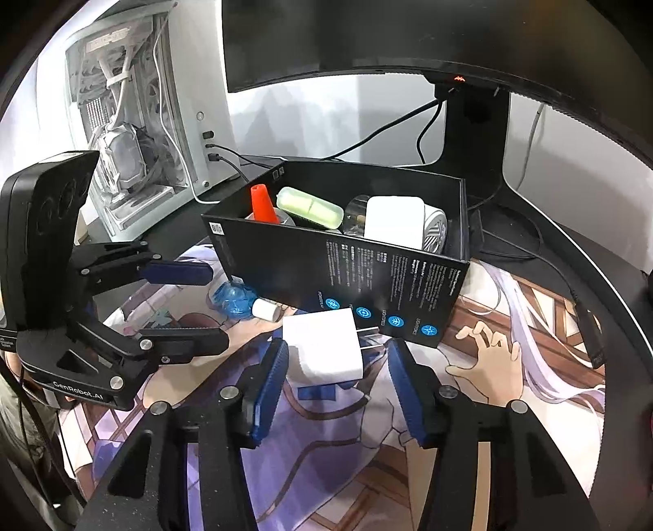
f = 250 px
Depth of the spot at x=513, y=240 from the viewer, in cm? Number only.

23.7

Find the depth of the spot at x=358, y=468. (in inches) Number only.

4.1

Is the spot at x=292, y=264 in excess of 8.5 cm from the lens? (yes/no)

yes

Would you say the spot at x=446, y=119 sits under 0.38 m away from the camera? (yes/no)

yes

